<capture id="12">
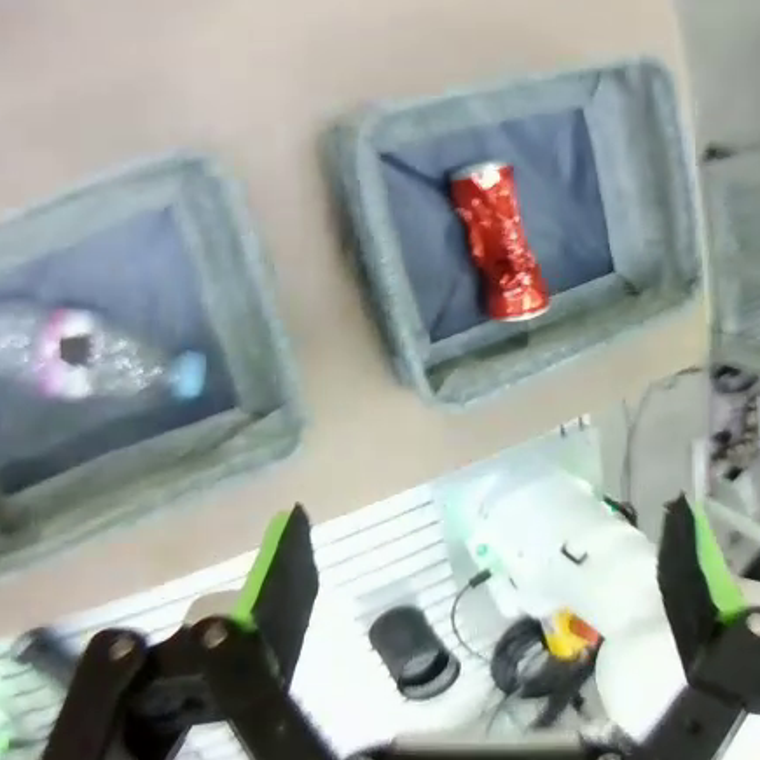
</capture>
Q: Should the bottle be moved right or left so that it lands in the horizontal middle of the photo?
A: right
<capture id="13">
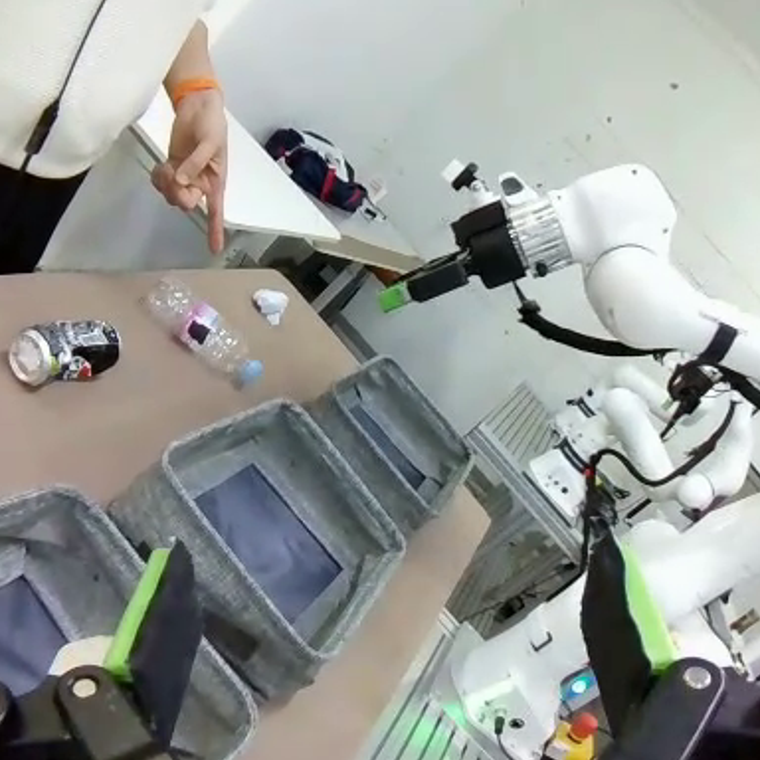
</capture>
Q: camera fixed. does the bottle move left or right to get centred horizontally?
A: right
